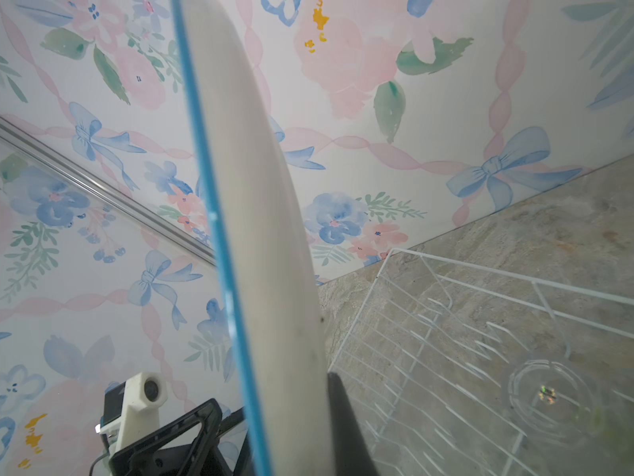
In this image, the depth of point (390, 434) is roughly 41.0cm.
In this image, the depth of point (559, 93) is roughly 35.2cm.
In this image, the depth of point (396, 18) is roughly 33.1cm.
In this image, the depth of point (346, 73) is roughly 38.6cm.
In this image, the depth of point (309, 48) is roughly 37.3cm.
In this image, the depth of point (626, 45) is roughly 30.9cm.
